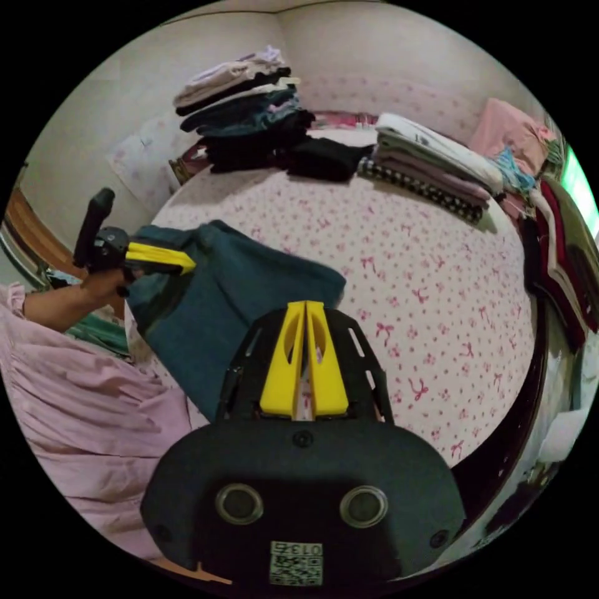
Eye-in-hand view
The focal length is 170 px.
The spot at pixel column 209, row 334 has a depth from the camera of 31.7 cm.
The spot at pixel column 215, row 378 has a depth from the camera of 27.9 cm.
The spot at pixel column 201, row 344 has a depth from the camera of 30.8 cm.
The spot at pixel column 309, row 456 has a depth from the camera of 4.0 cm.
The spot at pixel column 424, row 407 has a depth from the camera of 22.6 cm.
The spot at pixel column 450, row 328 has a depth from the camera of 27.1 cm.
